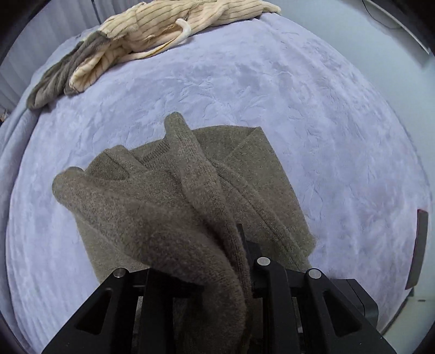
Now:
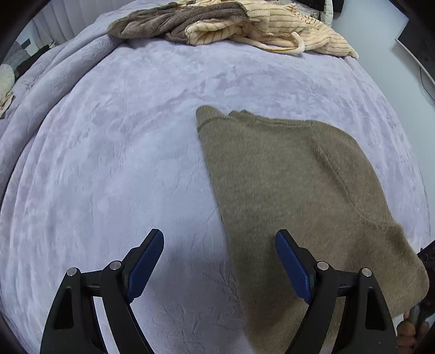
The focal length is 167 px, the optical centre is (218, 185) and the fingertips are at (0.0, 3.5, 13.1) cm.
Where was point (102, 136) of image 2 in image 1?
[37, 214]
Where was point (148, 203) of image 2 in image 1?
[70, 257]
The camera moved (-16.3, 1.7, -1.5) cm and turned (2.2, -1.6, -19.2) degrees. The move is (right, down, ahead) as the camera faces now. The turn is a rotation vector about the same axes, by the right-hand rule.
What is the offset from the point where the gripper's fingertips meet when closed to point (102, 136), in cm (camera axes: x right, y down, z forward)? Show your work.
Same point in image 1: (37, 214)
Lens distortion: too large to triangulate
Depth by eye ≈ 19.2 cm
Right of the camera ≈ -16.8 cm
Down from the camera ≈ -7.0 cm
Offset = (right, down, depth) − fingertips = (-16.8, -7.0, 19.2) − (0.0, 3.5, 13.1) = (-16.8, -10.5, 6.1) cm
Would closing now pinch that exact spot? no
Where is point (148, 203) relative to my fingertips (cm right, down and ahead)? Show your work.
Same point in image 1: (70, 257)
Lens distortion: too large to triangulate
Depth by eye ≈ 17.6 cm
Right of the camera ≈ -7.9 cm
Down from the camera ≈ 2.0 cm
Offset = (right, down, depth) − fingertips = (-7.9, 2.0, 17.6) − (0.0, 3.5, 13.1) = (-7.9, -1.5, 4.5) cm
Would closing now pinch that exact spot? no
